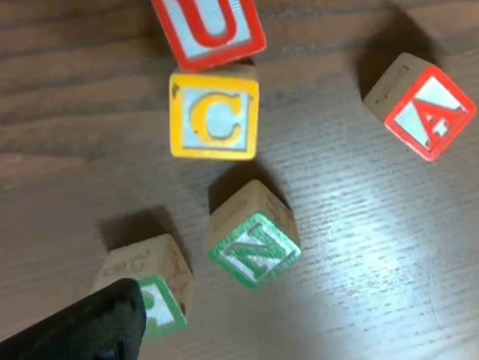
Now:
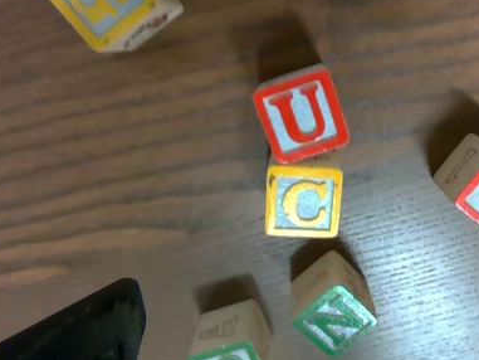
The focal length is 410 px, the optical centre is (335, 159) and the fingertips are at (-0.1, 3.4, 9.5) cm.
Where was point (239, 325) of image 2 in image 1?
[150, 260]
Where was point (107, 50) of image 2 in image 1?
out of view
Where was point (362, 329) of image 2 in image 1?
[285, 259]
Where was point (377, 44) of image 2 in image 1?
out of view
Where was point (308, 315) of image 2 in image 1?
[225, 245]
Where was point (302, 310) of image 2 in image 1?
[218, 240]
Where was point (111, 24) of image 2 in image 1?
out of view
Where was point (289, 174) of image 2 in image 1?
[197, 84]
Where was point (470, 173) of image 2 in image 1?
[401, 90]
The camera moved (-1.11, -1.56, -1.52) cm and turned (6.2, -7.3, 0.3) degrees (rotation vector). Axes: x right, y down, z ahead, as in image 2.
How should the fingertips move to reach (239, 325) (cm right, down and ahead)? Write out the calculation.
Match in image 1: (150, 260)
Lens distortion: small
Corrected for the turn = (150, 260) rotated by (-6.2, 7.3, -0.3) degrees = (206, 303)
Shift in x = 206 - 239 = -33 px
Pixels from centre = 206 - 335 = -129 px
Depth = (focal length * move right - pixels from centre * move ahead) / shift = (410 * (-1.11) - (-129) * (-1.52)) / (-33) = (-455.1 - 196.08) / (-33) = -651.18 / (-33) = 19.7 cm
Right of the camera = (x - centre x) * depth / focal length = (239 - 335) * 19.7 / 410 = -4.6 cm
Down from the camera = (y - centre y) * depth / focal length = (325 - 159) * 19.7 / 410 = 8.0 cm
From the fingertips = (right, down, depth) - fingertips = (-4.6, 8.0, 19.7) - (-0.1, 3.4, 9.5) = (-4.5, 4.6, 10.2) cm
Is that point where the fingertips would close? no
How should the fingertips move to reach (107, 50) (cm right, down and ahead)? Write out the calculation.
Match in image 1: out of view, so can't triangulate
Depth by eye ~ 14.7 cm
Right of the camera = (x - centre x) * depth / focal length = (107 - 335) * 14.7 / 410 = -8.2 cm
Down from the camera = (y - centre y) * depth / focal length = (50 - 159) * 14.7 / 410 = -3.9 cm
From the fingertips = (right, down, depth) - fingertips = (-8.2, -3.9, 14.7) - (-0.1, 3.4, 9.5) = (-8.1, -7.3, 5.2) cm
Is that point where the fingertips would close? no
